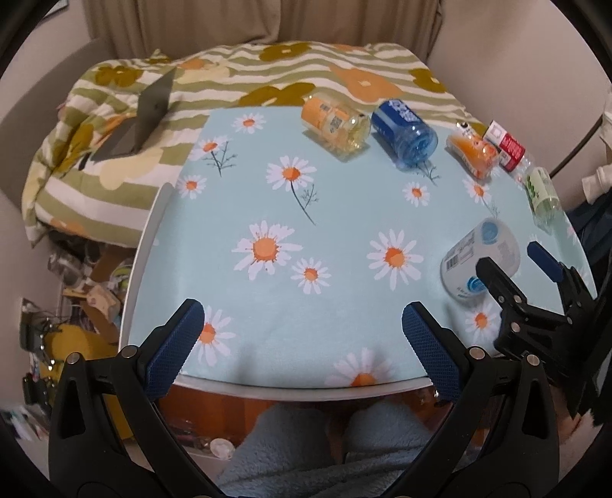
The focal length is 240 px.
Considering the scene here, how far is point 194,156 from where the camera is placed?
0.29 meters

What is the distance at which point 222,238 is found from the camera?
236mm

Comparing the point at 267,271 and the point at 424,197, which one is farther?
the point at 424,197

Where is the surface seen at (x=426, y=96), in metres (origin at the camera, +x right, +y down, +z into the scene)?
(0.502, -0.568, 0.757)

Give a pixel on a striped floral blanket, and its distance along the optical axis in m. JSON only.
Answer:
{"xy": [237, 79], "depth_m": 0.777}

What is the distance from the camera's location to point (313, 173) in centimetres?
28.4

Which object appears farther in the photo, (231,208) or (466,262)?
(231,208)

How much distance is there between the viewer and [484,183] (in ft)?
0.99

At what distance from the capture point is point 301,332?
19.4 centimetres

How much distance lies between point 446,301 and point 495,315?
3.14 inches

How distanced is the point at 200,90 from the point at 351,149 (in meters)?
0.77

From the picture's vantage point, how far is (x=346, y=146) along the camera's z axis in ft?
0.94

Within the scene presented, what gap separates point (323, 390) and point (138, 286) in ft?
0.62

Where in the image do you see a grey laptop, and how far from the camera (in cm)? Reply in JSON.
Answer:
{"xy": [148, 114], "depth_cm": 54.4}

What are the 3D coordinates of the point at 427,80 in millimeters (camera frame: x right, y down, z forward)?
(584, -727, 828)

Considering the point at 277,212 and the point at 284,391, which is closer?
the point at 284,391

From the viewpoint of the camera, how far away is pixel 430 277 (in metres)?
0.22

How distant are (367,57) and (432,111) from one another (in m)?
0.57

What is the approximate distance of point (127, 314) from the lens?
0.16 metres
